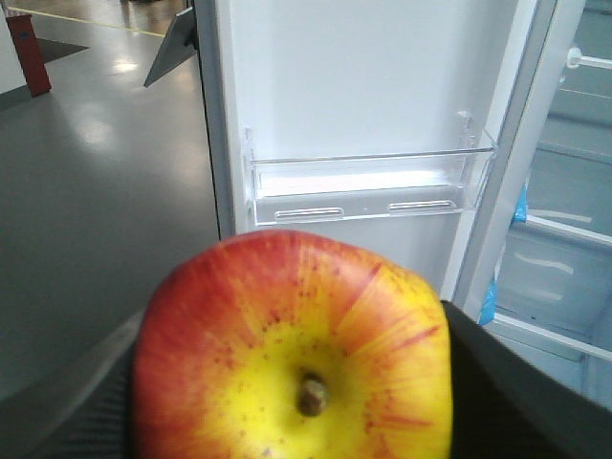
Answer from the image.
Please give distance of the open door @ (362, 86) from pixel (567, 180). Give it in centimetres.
70.8
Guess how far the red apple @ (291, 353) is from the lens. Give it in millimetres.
88
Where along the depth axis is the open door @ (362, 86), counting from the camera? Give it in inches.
22.0
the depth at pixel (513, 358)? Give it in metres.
0.089
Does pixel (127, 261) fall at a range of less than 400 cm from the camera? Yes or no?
yes
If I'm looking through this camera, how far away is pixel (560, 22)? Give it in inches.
20.1
